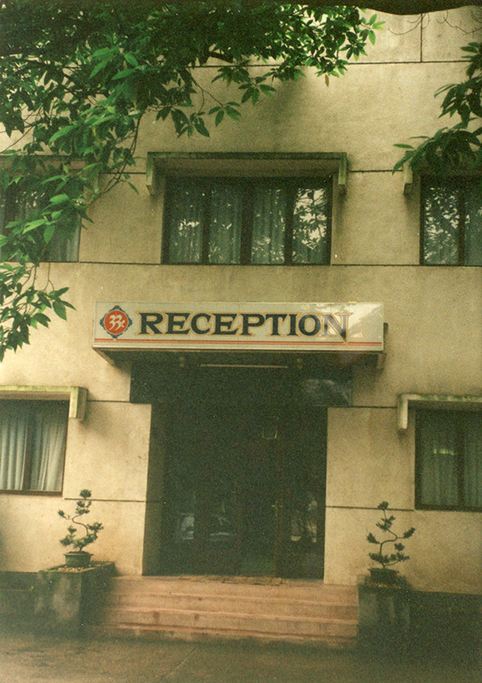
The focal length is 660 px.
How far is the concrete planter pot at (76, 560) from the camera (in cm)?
898.4
